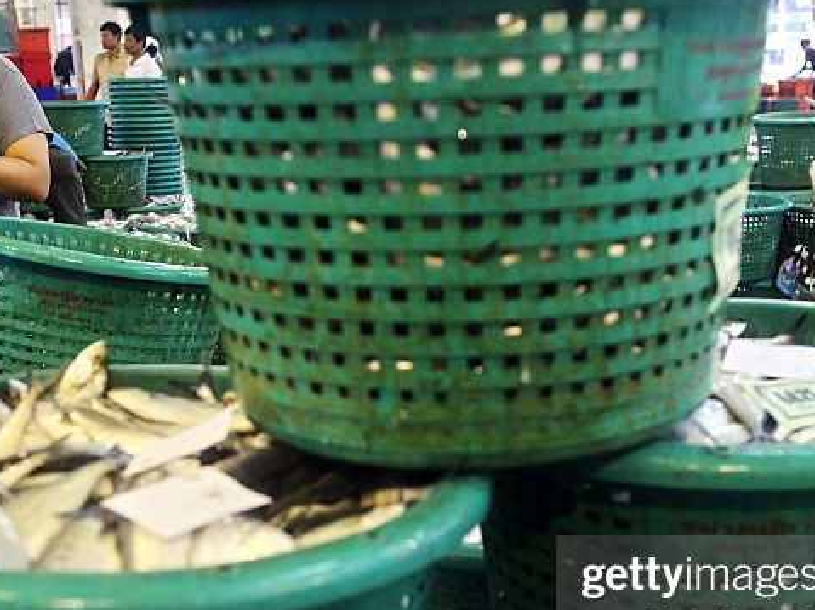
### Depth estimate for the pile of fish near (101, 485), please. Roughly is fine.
~131 centimeters

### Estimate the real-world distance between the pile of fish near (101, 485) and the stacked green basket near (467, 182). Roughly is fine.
~43 centimeters

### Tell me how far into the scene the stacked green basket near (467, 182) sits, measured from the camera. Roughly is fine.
~118 centimeters

